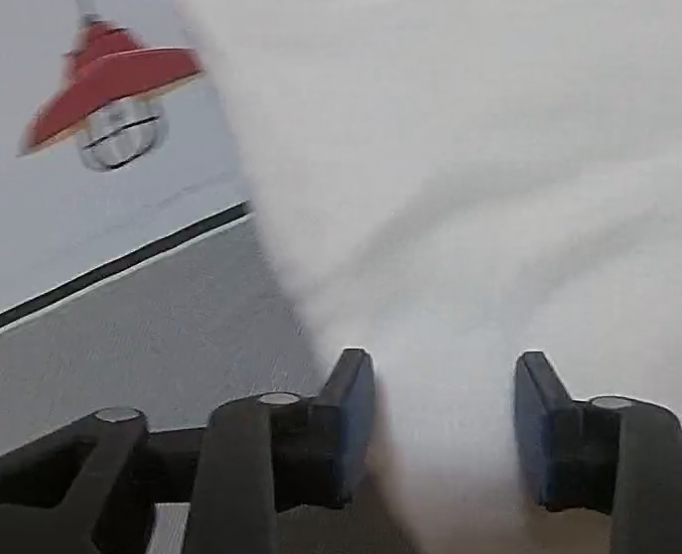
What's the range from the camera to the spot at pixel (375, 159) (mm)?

199

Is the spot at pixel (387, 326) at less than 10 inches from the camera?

yes

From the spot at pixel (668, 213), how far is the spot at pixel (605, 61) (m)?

0.052

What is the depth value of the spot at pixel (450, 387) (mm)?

180

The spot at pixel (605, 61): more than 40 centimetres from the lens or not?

no

